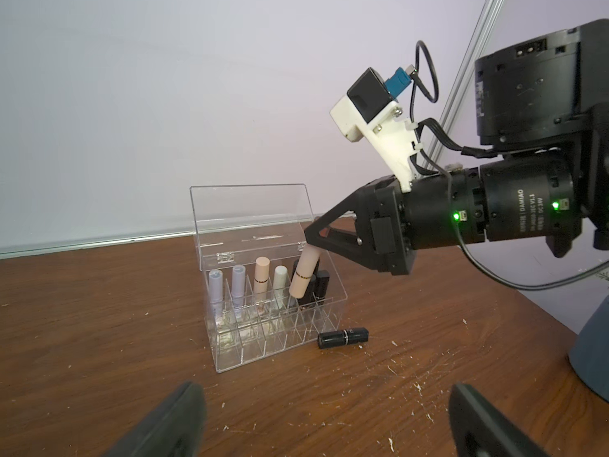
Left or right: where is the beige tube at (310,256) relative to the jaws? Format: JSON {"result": "left"}
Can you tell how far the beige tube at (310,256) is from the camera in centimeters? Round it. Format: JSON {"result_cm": 30}
